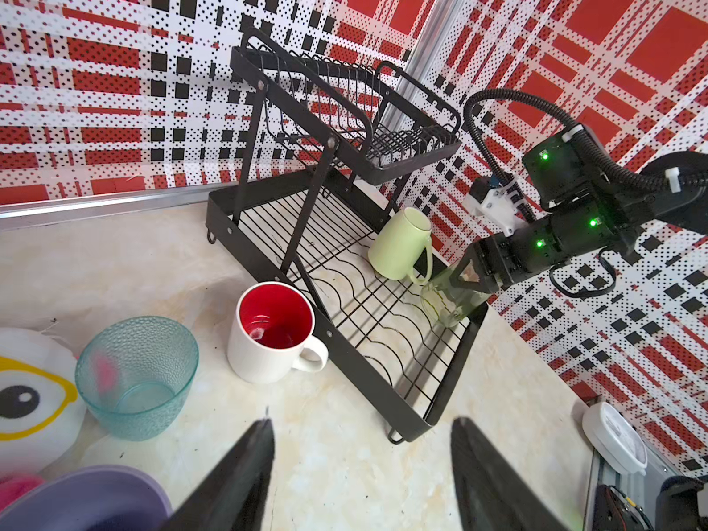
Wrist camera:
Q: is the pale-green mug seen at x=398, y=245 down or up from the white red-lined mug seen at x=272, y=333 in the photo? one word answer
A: up
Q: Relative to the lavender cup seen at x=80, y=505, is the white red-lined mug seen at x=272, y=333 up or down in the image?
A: up
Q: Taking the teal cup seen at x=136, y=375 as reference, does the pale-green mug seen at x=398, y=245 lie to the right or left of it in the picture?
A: right
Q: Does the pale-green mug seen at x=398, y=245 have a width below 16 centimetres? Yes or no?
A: yes
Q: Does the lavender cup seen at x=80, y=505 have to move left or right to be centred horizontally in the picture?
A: right
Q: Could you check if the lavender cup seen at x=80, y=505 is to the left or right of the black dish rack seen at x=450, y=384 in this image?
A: left
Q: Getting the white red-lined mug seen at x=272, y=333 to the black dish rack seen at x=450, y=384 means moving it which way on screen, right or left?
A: right
